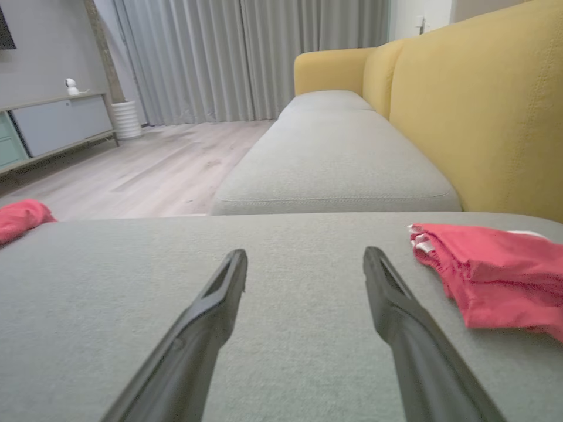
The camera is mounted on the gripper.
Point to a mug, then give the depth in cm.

The camera can't see the mug from here.

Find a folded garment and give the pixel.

<518, 281>

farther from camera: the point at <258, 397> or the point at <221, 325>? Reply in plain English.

My answer is the point at <258, 397>.

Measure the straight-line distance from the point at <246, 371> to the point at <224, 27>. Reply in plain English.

Around 394.3 cm, point to point.

